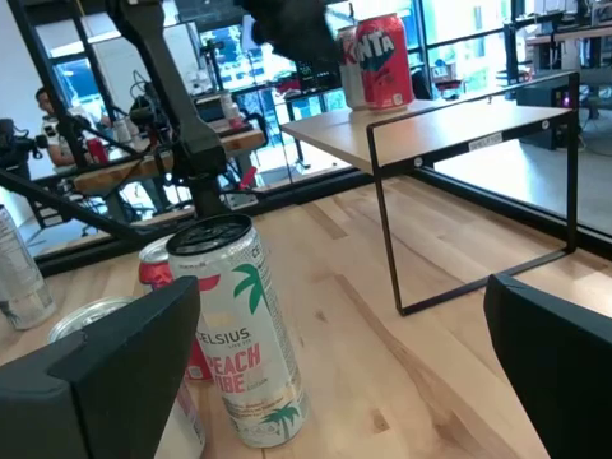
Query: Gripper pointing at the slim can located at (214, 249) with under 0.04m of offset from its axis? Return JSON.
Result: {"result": false}
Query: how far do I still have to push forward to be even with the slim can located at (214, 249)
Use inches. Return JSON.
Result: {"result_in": 4.5}
